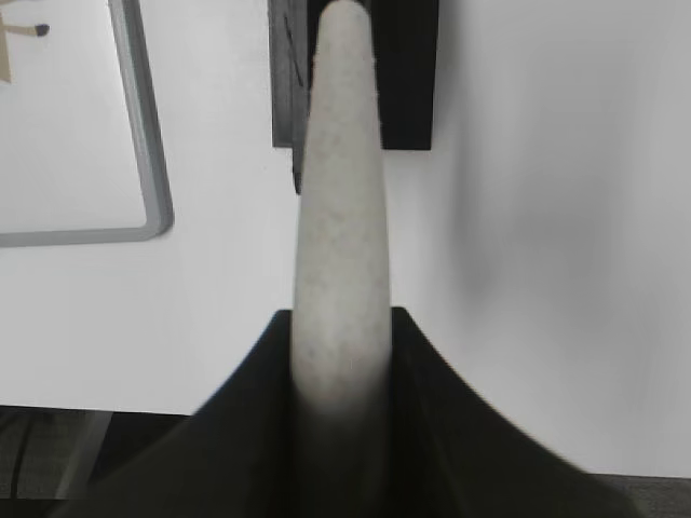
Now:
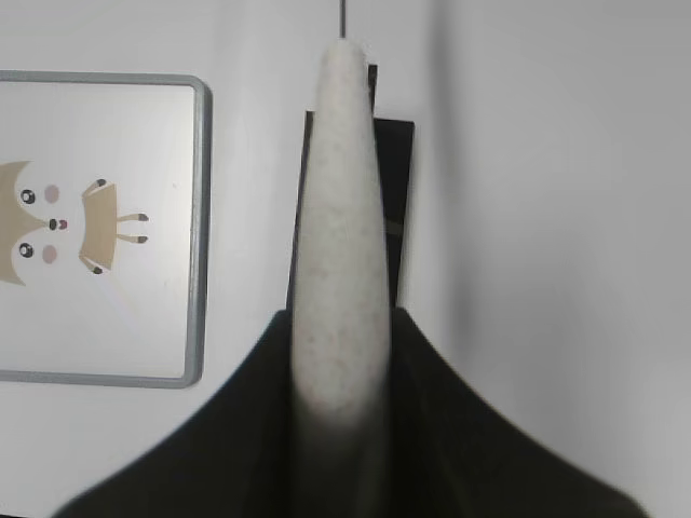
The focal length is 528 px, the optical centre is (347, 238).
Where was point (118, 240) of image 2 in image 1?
[9, 35]
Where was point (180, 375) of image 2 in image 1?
[142, 223]
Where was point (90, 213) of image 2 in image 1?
out of view
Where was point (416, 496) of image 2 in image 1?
on the gripper
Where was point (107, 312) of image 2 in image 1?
[23, 145]
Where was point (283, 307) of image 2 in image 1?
[270, 117]
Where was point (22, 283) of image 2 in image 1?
out of view
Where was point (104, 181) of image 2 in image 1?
out of view
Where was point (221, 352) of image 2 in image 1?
[194, 189]
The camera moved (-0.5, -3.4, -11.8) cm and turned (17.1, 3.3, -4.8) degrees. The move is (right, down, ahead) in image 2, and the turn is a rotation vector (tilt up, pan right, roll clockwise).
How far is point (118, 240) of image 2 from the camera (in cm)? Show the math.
Match in image 1: (9, 35)
Lens distortion: small
Corrected for the turn = (9, 35) rotated by (-17.1, -3.3, 4.8) degrees = (3, 170)
Shift in x = 3 − 118 = -115 px
Pixels from centre = 3 − 347 = -344 px
Depth = (focal length × move right − pixels from centre × move ahead) ÷ shift = (528 × (-0.5) − (-344) × (-11.8)) ÷ (-115) = (-264 − 4059.2) ÷ (-115) = -4323.2 ÷ (-115) = 37.6 cm
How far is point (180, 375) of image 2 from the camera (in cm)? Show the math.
Match in image 1: (142, 223)
Lens distortion: small
Corrected for the turn = (142, 223) rotated by (-17.1, -3.3, 4.8) degrees = (94, 366)
Shift in x = 94 − 180 = -86 px
Pixels from centre = 94 − 347 = -253 px
Depth = (focal length × move right − pixels from centre × move ahead) ÷ shift = (528 × (-0.5) − (-253) × (-11.8)) ÷ (-86) = (-264 − 2985.4) ÷ (-86) = -3249.4 ÷ (-86) = 37.8 cm
